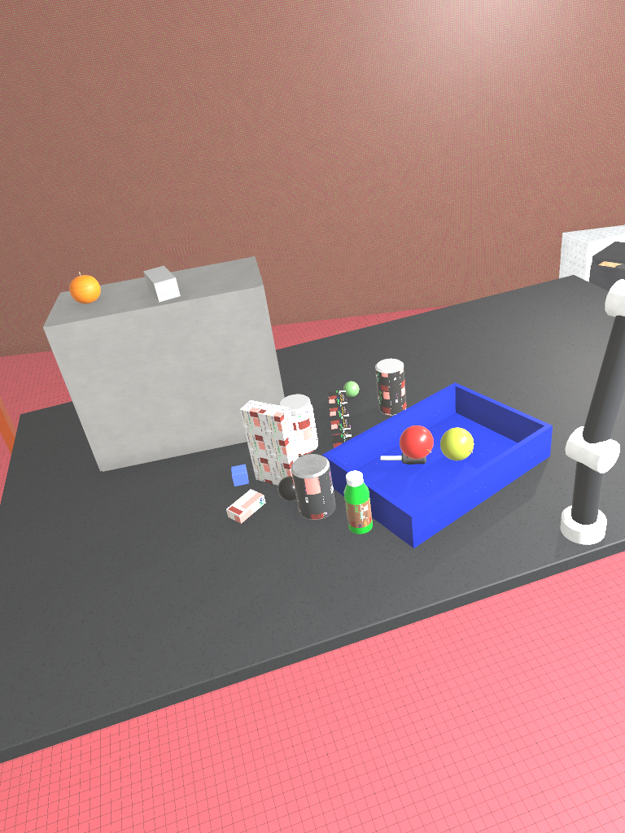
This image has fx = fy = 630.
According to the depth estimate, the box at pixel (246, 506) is 1.25 m from the camera.
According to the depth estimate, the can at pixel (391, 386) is 1.45 m from the camera.
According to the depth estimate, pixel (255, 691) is 1.86 m from the camera.
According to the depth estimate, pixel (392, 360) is 1.47 m from the camera.
